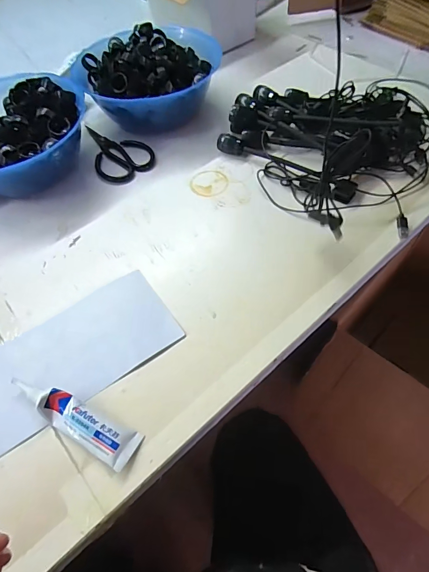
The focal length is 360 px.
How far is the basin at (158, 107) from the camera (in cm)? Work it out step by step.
Opposite edges: (70, 69), (218, 68)
Actual size ≈ 25.3 cm
Size in pixels = sqrt((218 - 70)^2 + (69 - 68)^2) = 148 px
Depth = focal length * actual size / size in pixels = 360 * 25.3 / 148 = 61.5 cm
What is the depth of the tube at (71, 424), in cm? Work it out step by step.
Opposite edges: (14, 379), (130, 458)
Actual size ≈ 14.0 cm
Size in pixels = sqrt((130 - 14)^2 + (458 - 379)^2) = 140 px
Depth = focal length * actual size / size in pixels = 360 * 14.0 / 140 = 36.0 cm
